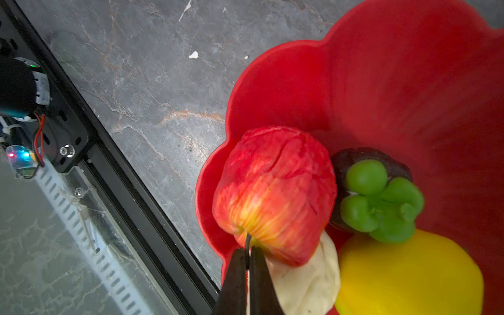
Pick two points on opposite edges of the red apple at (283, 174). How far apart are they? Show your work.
Real size ~ 6.5 cm
Edges: (254, 245), (302, 131)
Size in the image = sqrt((302 - 254)**2 + (245 - 131)**2) = 124 px
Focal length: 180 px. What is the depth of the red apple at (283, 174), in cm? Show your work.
Distance = focal length * real size / size in the image = 180 * 6.5 / 124 = 9.4 cm
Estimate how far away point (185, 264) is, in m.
0.202
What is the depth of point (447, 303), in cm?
9.9
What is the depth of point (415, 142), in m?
0.146
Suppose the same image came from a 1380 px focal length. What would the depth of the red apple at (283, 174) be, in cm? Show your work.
Distance = focal length * real size / size in the image = 1380 * 6.5 / 124 = 72.3 cm
